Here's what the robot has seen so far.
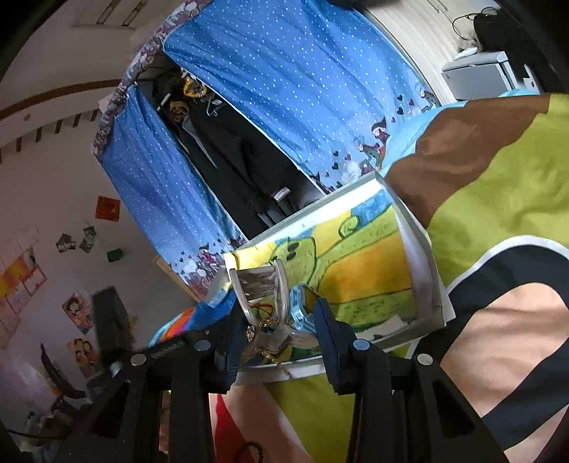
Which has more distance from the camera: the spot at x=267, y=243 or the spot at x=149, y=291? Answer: the spot at x=149, y=291
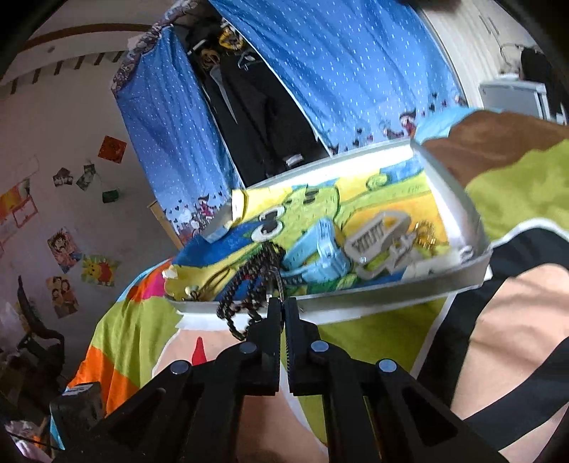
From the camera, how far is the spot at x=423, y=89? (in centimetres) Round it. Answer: 48 cm
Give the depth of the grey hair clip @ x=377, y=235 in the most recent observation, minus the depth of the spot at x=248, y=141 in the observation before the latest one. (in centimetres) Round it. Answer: -71 cm
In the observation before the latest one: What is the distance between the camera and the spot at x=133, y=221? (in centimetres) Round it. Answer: 222 cm
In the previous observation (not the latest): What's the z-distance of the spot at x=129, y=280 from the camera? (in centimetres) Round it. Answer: 191 cm
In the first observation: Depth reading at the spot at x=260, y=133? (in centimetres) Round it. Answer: 87 cm
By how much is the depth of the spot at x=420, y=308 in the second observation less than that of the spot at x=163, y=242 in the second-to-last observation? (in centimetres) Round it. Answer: 109 cm
